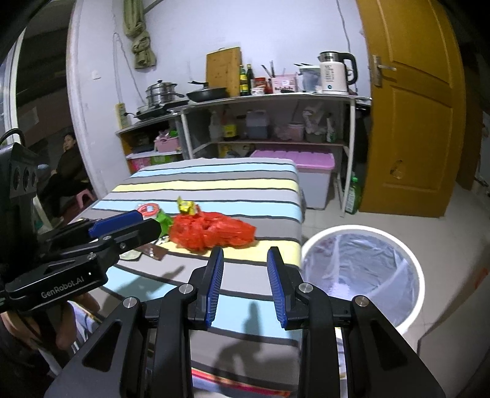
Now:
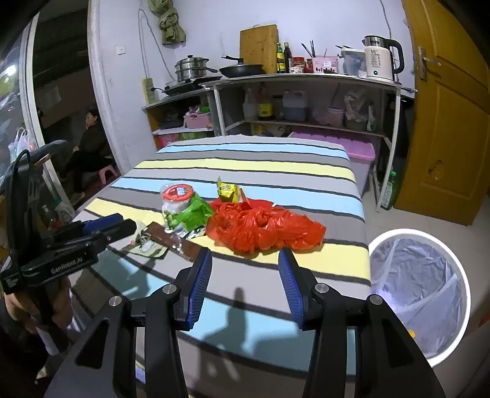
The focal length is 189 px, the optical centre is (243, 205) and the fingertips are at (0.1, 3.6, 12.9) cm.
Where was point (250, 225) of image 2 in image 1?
[197, 228]
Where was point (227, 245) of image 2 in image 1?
[184, 246]
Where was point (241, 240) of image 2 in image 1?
[192, 240]
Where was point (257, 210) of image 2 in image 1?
[202, 217]
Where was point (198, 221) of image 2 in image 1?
[163, 230]
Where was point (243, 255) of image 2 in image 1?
[196, 252]
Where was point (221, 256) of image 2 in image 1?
[181, 254]
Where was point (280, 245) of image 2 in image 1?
[222, 243]
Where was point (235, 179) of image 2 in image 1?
[193, 197]
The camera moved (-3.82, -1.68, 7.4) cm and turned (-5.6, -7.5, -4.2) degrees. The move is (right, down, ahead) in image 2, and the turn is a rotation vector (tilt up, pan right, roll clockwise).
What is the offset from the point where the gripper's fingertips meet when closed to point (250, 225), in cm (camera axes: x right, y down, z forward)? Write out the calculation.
Same point in image 1: (197, 228)
Lens distortion: small
With the camera's turn undone = (197, 228) rotated by (5.6, 7.5, 4.2) degrees = (222, 207)
Shift in x = 222 - 250 = -28 px
Pixels from centre = 222 - 243 = -21 px
Depth = (focal length * move right - pixels from centre * move ahead) / shift = (189 * (-3.82) - (-21) * 7.4) / (-28) = (-721.98 - (-155.4)) / (-28) = -566.58 / (-28) = 20.2 cm
Right of the camera = (x - centre x) * depth / focal length = (250 - 243) * 20.2 / 189 = 0.7 cm
Down from the camera = (y - centre y) * depth / focal length = (225 - 205) * 20.2 / 189 = 2.1 cm
From the fingertips = (right, down, depth) - fingertips = (0.7, 2.1, 20.2) - (0.1, 3.6, 12.9) = (0.6, -1.5, 7.3) cm
Is that point where the fingertips would close? no
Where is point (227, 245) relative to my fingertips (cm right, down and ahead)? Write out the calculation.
Same point in image 1: (184, 246)
Lens distortion: small
With the camera's turn undone = (184, 246) rotated by (5.6, 7.5, 4.2) degrees = (209, 223)
Shift in y = 223 - 245 = -22 px
Pixels from centre = 223 - 205 = 18 px
Depth = (focal length * move down - pixels from centre * move ahead) / shift = (189 * (-1.68) - 18 * 7.4) / (-22) = (-317.52 - 133.2) / (-22) = -450.72 / (-22) = 20.5 cm
Right of the camera = (x - centre x) * depth / focal length = (227 - 243) * 20.5 / 189 = -1.7 cm
Down from the camera = (y - centre y) * depth / focal length = (245 - 205) * 20.5 / 189 = 4.3 cm
From the fingertips = (right, down, depth) - fingertips = (-1.7, 4.3, 20.5) - (0.1, 3.6, 12.9) = (-1.8, 0.7, 7.6) cm
Is that point where the fingertips would close? no
